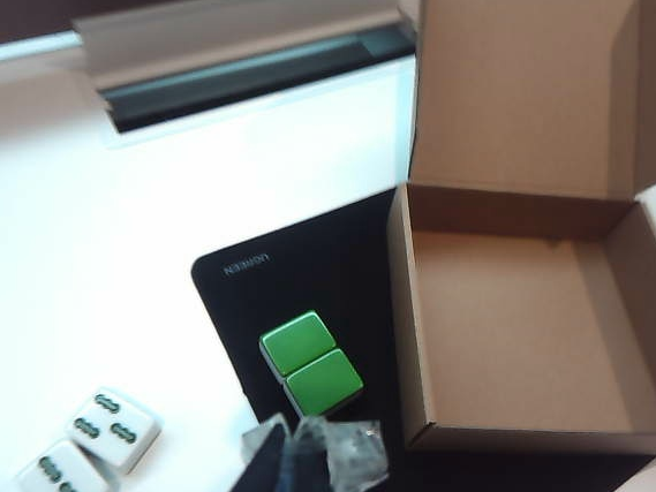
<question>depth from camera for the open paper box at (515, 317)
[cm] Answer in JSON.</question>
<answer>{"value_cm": 41.2}</answer>
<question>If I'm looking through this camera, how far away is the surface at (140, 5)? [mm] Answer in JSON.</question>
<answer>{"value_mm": 516}</answer>
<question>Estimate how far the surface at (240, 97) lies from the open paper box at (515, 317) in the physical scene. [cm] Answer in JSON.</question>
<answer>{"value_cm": 33.6}</answer>
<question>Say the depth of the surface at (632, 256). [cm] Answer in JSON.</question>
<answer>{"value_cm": 42.1}</answer>
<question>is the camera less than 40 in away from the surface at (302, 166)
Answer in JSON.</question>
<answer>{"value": true}</answer>
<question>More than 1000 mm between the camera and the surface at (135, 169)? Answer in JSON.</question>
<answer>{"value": false}</answer>
